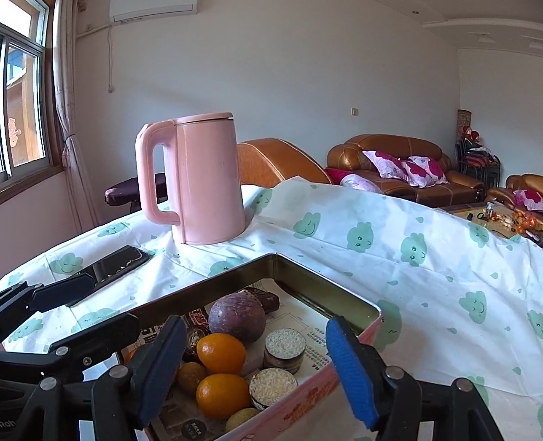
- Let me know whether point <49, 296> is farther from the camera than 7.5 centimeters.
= Yep
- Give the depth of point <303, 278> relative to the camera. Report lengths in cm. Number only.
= 27.0
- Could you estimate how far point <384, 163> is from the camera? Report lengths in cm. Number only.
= 233.1
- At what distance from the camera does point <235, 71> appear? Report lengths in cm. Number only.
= 215.6
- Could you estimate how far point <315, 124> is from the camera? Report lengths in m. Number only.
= 2.606
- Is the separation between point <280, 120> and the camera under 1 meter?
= Nope
